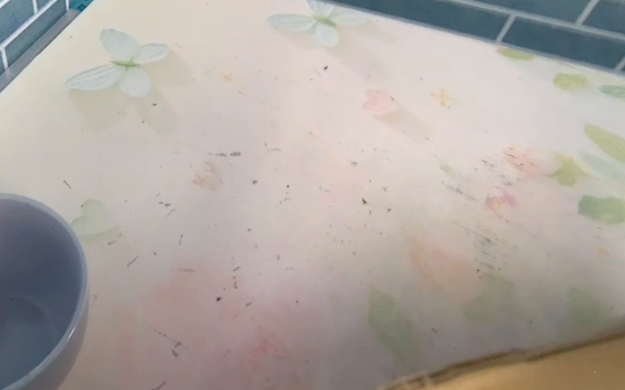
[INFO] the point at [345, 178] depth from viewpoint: 17.1 in
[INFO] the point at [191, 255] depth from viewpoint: 13.6 in
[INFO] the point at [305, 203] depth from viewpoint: 15.9 in
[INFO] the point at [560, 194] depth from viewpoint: 19.2 in
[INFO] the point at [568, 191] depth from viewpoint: 19.3 in
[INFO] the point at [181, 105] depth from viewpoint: 17.2 in
